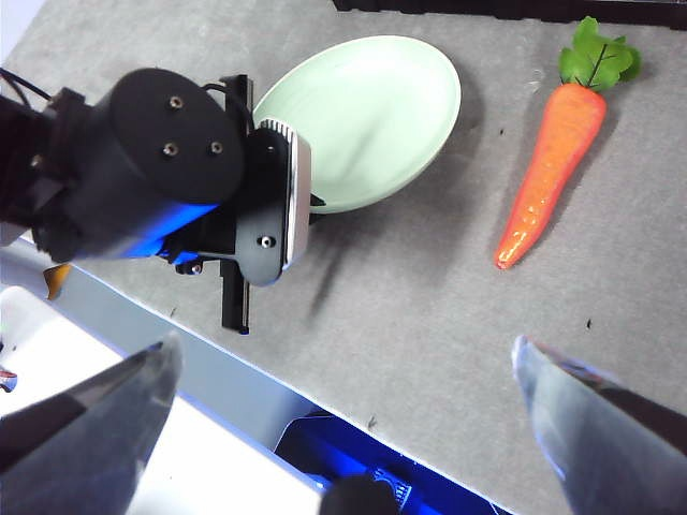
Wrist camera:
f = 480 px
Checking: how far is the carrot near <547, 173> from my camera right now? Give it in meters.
I'd estimate 0.334 m.
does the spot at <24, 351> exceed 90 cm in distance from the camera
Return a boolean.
false
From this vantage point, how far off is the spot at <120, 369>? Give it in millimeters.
I'd estimate 107 mm.
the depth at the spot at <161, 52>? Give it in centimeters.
Maybe 59.7 cm.
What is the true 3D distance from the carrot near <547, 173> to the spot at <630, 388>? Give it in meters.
0.147 m
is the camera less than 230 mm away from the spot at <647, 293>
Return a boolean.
false
